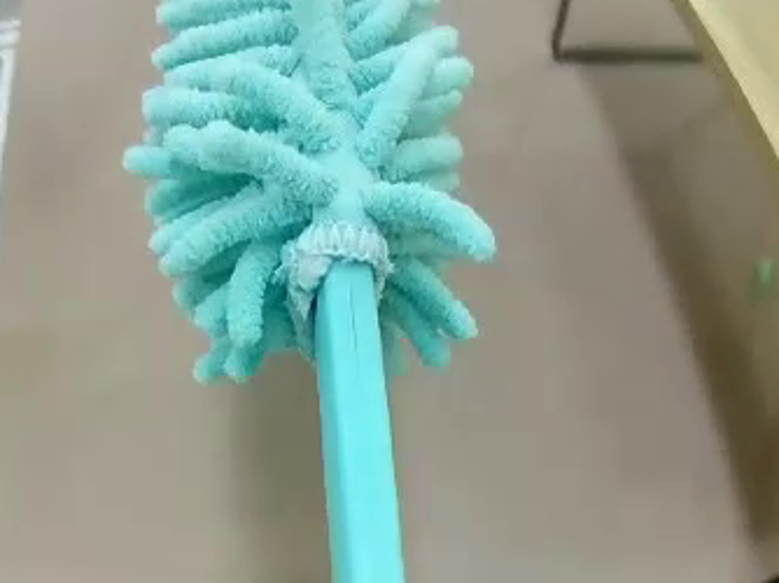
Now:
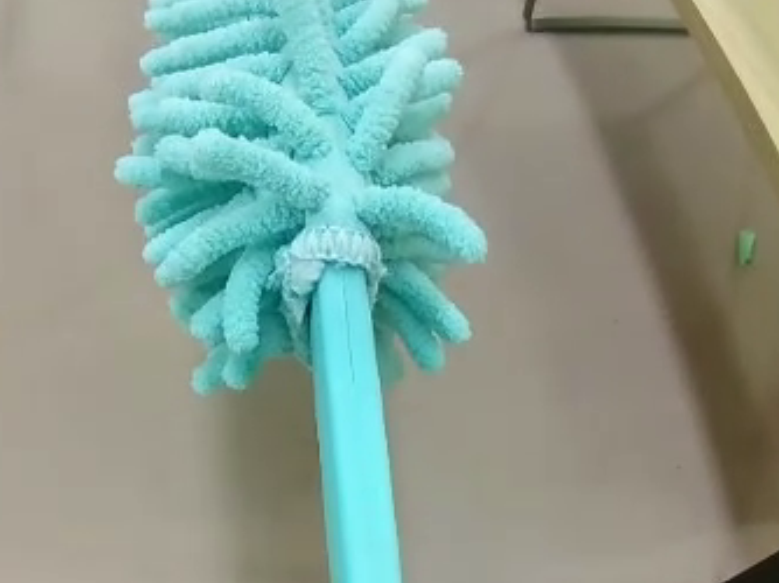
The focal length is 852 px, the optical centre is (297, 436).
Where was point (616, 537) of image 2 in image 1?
[639, 551]
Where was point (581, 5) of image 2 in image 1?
[605, 32]
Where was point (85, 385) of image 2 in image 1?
[135, 407]
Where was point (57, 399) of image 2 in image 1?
[109, 420]
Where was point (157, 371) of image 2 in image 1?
[204, 393]
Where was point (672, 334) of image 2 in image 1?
[693, 357]
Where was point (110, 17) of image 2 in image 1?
[150, 44]
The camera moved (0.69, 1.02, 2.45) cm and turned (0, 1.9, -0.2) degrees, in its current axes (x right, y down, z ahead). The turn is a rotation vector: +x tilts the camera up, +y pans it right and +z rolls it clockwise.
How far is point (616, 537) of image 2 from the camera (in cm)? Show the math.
In image 1: (639, 551)
Lens distortion: too large to triangulate
Depth by eye ≈ 37.4 cm
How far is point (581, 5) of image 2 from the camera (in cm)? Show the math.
In image 1: (605, 32)
Lens distortion: too large to triangulate
Depth by eye ≈ 49.8 cm
